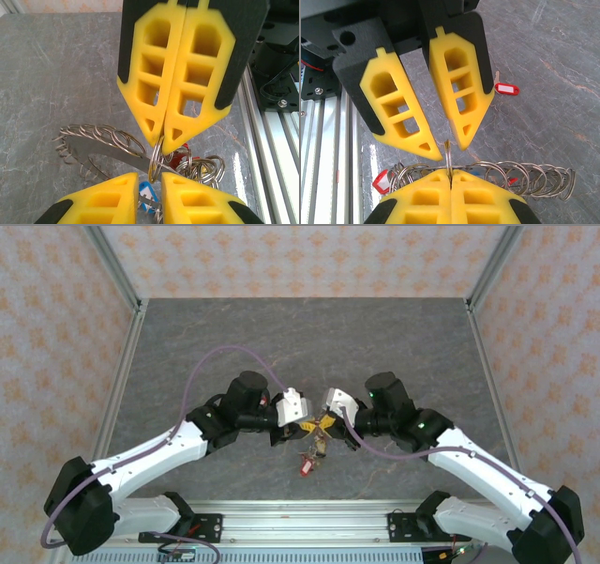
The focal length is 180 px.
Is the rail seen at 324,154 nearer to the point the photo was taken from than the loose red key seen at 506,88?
Yep
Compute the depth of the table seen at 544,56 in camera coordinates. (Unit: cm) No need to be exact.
40 cm
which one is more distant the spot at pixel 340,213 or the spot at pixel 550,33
The spot at pixel 550,33
